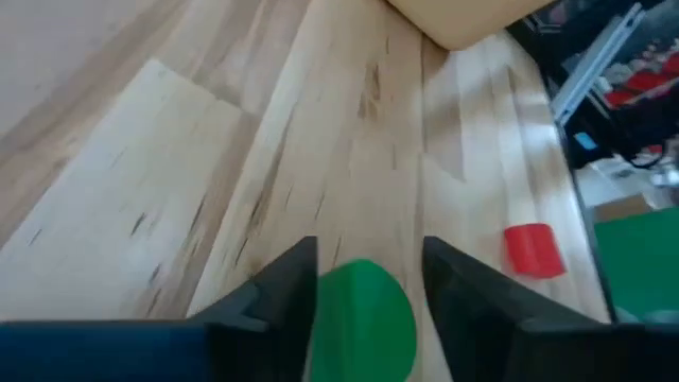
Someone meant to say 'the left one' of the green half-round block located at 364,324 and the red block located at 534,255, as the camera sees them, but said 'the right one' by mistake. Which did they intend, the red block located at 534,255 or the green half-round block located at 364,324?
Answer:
The green half-round block
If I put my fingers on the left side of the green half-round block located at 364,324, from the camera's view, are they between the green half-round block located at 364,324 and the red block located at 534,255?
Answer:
No
